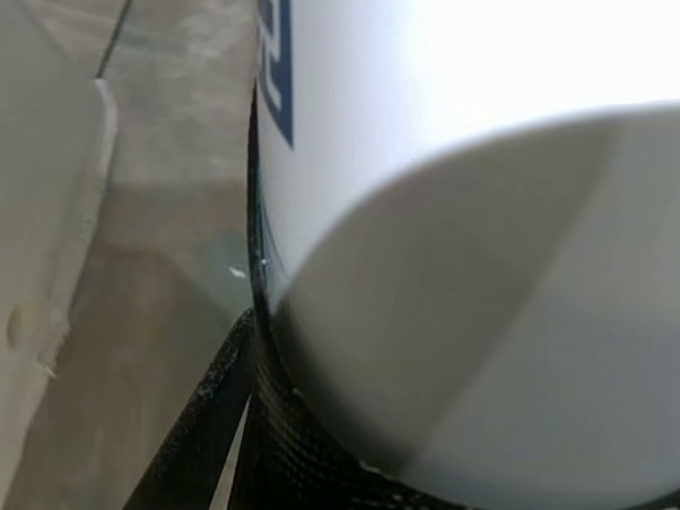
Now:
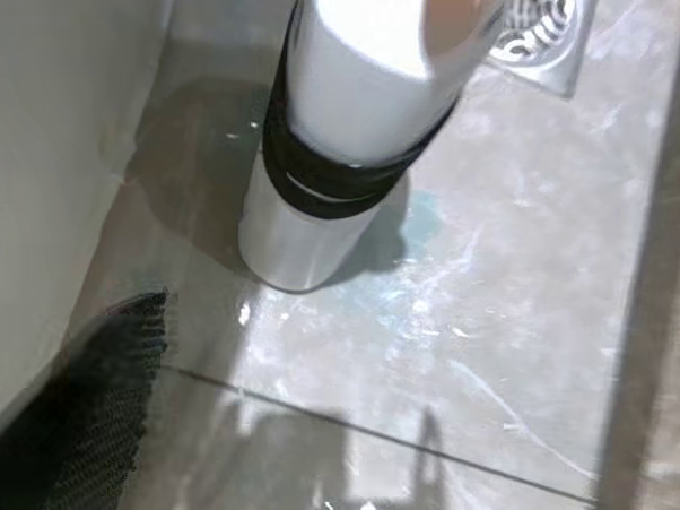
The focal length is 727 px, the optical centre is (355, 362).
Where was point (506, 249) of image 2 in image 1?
hidden
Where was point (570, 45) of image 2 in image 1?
hidden
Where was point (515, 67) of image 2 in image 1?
hidden
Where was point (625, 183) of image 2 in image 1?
out of view
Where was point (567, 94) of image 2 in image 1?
hidden
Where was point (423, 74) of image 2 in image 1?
moved
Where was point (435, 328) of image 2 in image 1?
out of view
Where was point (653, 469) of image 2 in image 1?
out of view
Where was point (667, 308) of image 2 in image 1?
out of view
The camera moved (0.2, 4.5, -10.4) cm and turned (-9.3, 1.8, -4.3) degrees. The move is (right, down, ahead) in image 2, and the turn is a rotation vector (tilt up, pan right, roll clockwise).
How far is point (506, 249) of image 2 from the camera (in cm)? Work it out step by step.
Match in image 1: hidden, so can't triangulate
Estimated depth ≈ 44.0 cm
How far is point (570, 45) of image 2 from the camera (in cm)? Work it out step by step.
Match in image 1: hidden, so can't triangulate
Estimated depth ≈ 47.2 cm
